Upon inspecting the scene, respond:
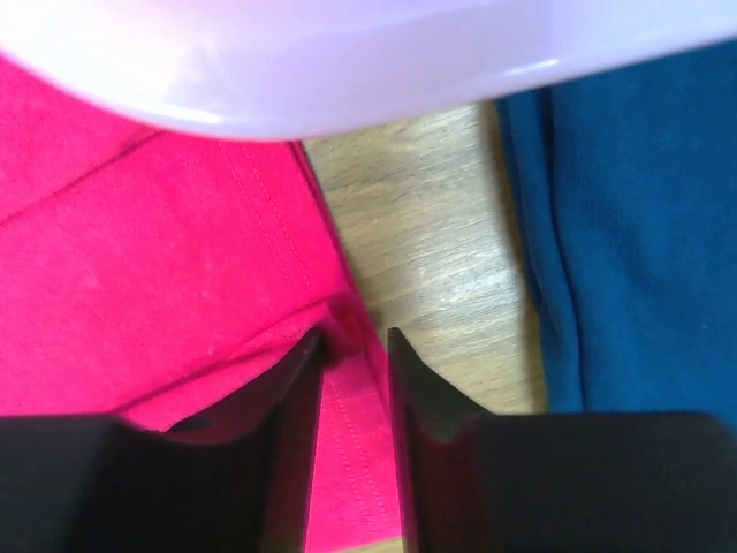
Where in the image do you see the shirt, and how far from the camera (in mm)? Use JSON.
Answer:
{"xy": [150, 277], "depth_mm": 152}

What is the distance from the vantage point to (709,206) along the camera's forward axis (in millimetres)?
124

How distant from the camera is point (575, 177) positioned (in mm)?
120

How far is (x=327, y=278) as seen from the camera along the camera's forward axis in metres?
0.155

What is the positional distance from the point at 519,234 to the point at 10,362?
0.186 metres

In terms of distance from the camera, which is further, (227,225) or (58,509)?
(227,225)

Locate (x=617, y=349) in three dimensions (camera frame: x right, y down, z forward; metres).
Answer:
(0.076, 0.022, 0.139)

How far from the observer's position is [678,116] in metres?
0.116

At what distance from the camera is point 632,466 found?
32 mm

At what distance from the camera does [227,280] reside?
15.4 cm

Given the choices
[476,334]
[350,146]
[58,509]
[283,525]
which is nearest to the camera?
[58,509]

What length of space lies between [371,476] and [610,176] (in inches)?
5.50

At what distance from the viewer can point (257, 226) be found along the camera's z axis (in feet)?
0.486

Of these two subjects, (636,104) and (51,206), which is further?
(51,206)

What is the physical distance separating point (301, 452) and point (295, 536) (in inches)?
0.76

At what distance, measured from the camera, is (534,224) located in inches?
5.22

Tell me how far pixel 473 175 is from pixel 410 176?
0.067 ft

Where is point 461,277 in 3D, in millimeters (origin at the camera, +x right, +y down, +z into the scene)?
(31, -1, 157)
